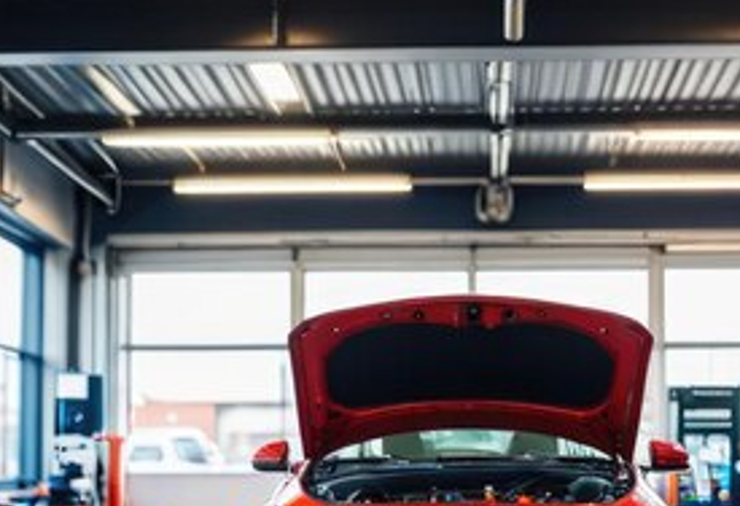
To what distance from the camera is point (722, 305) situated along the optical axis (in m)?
12.1

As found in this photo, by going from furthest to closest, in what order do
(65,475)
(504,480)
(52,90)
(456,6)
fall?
1. (65,475)
2. (52,90)
3. (456,6)
4. (504,480)

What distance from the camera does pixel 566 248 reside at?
1222cm

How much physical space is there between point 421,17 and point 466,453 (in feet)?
9.75

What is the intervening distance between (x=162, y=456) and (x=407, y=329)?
8130 millimetres

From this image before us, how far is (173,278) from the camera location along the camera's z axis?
12.9 metres

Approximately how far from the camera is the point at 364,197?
1241 centimetres

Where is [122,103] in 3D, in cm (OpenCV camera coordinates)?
(-192, -115, 970)

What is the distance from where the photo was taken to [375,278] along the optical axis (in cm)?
1260

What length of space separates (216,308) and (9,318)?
2105 millimetres

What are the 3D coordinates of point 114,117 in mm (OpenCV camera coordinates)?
(-2008, -1058, 9814)

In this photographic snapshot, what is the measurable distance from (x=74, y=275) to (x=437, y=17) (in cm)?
665

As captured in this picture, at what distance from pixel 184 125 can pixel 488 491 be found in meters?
5.49

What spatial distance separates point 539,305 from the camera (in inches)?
195

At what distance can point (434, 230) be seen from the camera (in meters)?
12.2

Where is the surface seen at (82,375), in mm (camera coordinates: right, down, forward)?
(-2706, 1177, 11444)

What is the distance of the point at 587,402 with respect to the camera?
5.28 m

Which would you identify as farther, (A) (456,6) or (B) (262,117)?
(B) (262,117)

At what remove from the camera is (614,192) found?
39.6 feet

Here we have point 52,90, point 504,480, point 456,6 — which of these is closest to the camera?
point 504,480

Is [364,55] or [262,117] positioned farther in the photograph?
[262,117]

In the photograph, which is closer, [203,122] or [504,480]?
[504,480]

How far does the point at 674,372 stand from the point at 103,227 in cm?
614
